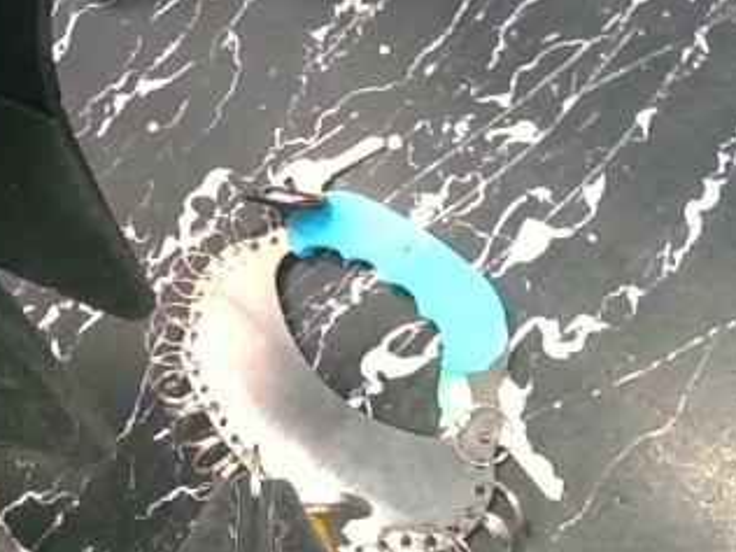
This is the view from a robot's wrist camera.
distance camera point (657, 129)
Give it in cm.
37.0
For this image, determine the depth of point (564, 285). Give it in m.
0.361
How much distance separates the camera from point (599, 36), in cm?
39.5
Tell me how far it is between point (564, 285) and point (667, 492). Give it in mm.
87
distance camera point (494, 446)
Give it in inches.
13.5
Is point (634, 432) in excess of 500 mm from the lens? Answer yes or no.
no
